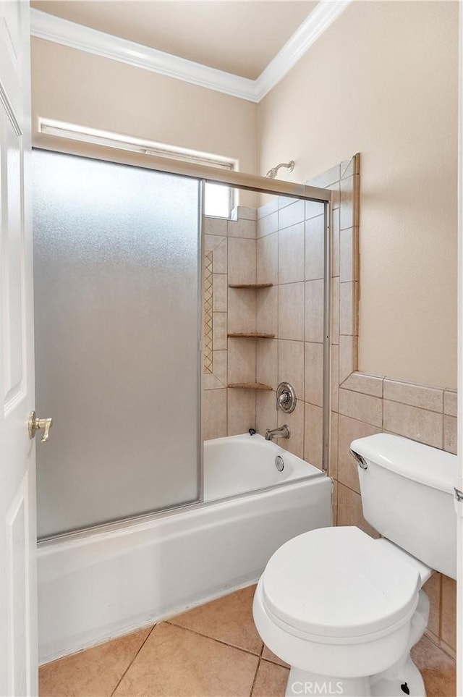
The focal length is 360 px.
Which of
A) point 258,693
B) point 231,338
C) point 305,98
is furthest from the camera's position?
point 231,338

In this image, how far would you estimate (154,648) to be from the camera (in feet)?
4.32

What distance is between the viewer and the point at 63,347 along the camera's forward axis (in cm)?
128

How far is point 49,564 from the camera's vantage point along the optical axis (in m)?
1.25

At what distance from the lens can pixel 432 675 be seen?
1207 millimetres

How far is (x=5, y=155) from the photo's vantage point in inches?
26.0

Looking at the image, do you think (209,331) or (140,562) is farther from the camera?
(209,331)

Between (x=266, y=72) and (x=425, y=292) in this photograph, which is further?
(x=266, y=72)

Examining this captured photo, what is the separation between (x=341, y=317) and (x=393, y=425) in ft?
1.77

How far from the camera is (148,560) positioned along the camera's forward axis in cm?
139

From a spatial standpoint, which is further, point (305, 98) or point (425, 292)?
point (305, 98)

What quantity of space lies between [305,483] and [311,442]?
0.78 ft

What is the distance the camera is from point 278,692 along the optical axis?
117 cm

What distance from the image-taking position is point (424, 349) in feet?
4.35

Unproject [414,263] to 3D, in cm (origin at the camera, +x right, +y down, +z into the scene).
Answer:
(69, -32, 136)

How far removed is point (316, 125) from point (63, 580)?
7.61ft

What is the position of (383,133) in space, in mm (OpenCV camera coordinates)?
(623, -879, 1477)

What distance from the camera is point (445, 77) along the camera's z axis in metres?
1.24

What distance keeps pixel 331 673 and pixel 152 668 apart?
70cm

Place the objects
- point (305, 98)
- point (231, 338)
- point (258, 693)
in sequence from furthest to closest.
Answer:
point (231, 338) → point (305, 98) → point (258, 693)

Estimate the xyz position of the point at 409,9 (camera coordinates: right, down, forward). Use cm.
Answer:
(67, -128, 136)

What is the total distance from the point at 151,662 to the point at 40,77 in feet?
8.79

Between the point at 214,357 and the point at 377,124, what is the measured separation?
152 centimetres
